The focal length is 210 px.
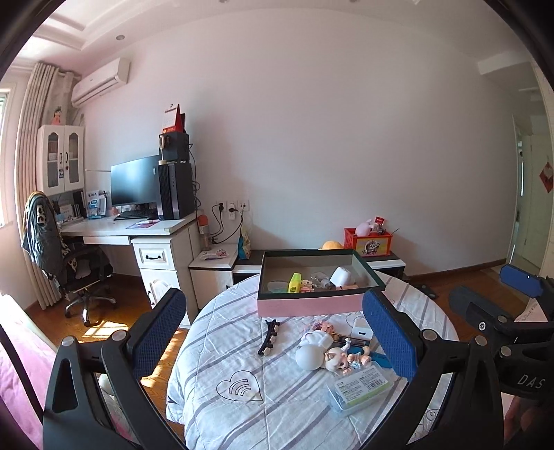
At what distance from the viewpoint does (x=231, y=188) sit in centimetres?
155.7

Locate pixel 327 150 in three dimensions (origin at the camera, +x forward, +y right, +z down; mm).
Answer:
(1470, 405, -572)

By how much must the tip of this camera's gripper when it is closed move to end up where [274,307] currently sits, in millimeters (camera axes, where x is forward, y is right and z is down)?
(288, 3, 129)

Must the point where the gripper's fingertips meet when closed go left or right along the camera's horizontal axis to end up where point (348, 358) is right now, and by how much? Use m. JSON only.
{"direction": "right", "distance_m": 0.112}

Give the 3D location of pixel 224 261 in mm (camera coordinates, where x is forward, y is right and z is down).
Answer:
(1355, -313, 217)

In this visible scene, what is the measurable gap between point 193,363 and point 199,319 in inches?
5.10

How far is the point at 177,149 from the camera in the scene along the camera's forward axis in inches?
48.95

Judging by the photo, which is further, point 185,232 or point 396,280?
point 185,232

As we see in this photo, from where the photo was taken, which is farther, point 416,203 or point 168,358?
point 416,203

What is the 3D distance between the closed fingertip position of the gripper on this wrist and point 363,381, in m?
0.228

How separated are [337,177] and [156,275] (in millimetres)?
1426

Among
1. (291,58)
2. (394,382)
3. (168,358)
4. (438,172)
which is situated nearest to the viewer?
(394,382)

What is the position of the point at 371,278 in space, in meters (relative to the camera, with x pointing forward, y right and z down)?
(0.480, 0.246, 0.124)

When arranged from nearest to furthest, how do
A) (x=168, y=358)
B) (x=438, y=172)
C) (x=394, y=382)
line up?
(x=394, y=382) → (x=168, y=358) → (x=438, y=172)

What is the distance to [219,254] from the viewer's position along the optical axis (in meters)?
1.394

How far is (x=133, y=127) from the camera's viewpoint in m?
1.455

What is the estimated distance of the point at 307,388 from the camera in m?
0.244

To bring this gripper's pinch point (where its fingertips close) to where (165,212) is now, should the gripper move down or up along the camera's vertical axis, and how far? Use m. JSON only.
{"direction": "up", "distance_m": 0.140}

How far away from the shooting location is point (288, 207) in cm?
157.9

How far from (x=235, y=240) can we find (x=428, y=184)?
172.0 cm

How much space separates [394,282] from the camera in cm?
50.4

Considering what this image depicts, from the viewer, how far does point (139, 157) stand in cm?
151.9

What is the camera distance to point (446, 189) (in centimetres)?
147.6

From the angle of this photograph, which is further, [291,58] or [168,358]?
[291,58]

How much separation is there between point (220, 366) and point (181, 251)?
3.483 ft

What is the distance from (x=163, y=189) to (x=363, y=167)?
1.436 m

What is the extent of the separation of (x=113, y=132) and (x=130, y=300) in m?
1.593
